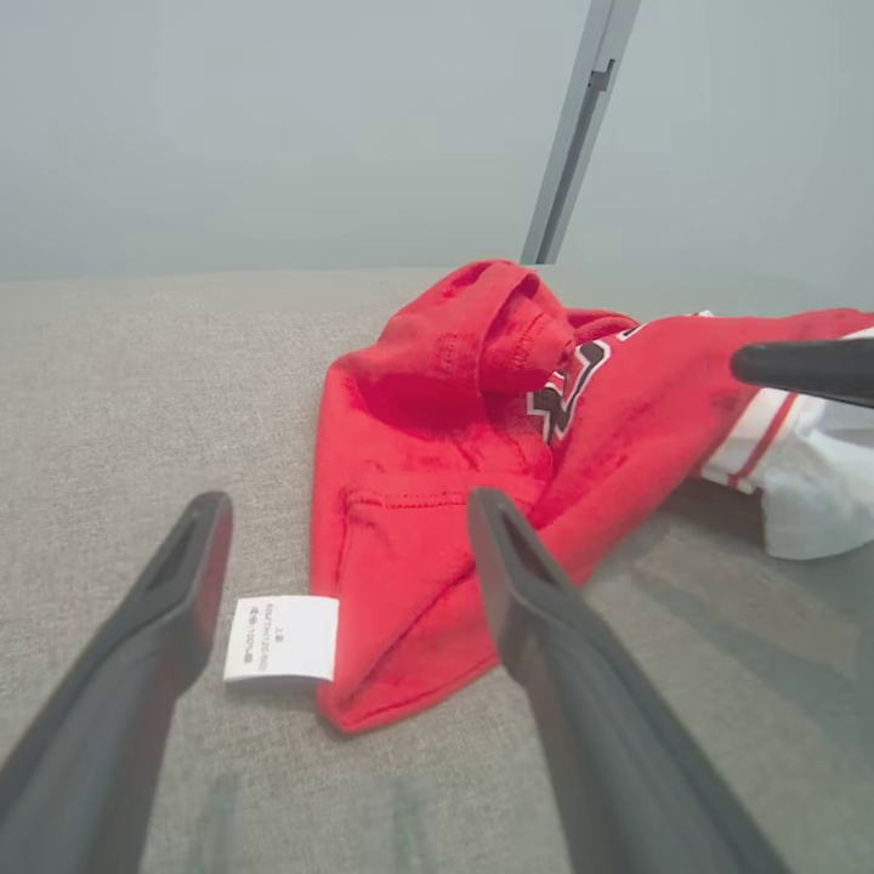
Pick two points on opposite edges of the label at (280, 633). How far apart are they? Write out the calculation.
Real size ≈ 2.3 cm
Endpoints: (279, 679), (282, 596)
Apparent size = √((282 - 279)² + (679 - 596)²) = 83 px
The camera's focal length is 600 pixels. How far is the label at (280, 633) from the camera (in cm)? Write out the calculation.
Depth = focal length · real size / apparent size = 600 · 2.3 / 83 = 16.6 cm
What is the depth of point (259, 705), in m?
0.169
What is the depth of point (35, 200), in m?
0.607
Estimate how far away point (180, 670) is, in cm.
7.9
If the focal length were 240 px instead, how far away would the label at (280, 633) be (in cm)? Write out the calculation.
Depth = focal length · real size / apparent size = 240 · 2.3 / 83 = 6.7 cm
